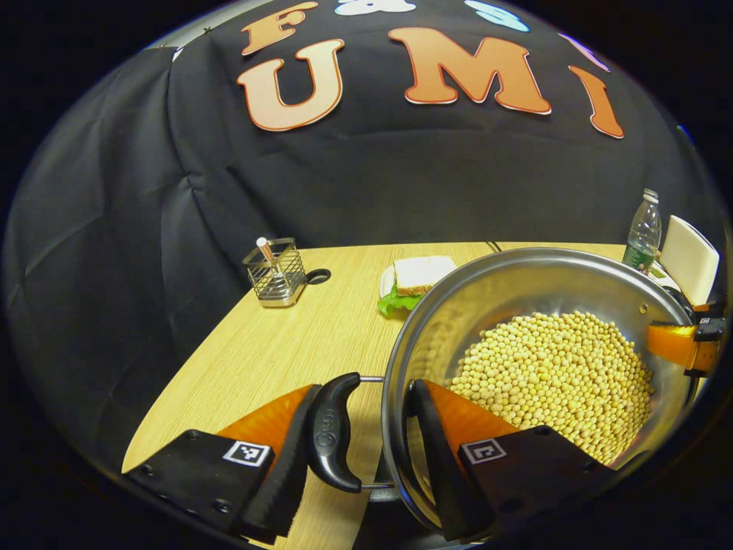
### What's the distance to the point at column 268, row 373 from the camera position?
The point at column 268, row 373 sits about 30.0 centimetres away.

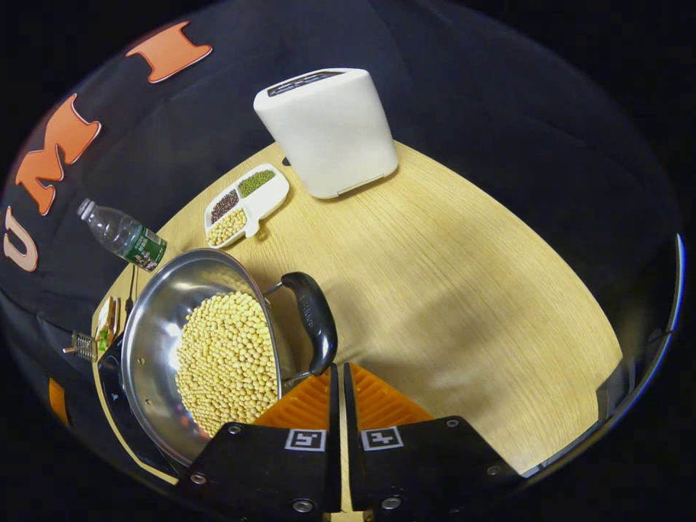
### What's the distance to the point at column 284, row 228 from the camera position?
The point at column 284, row 228 sits about 26.9 centimetres away.

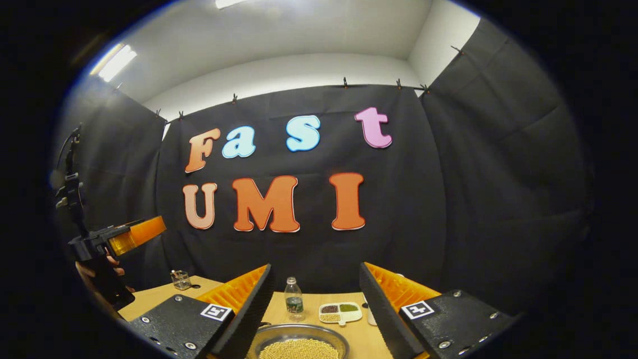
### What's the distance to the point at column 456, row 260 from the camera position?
The point at column 456, row 260 sits about 59.8 centimetres away.

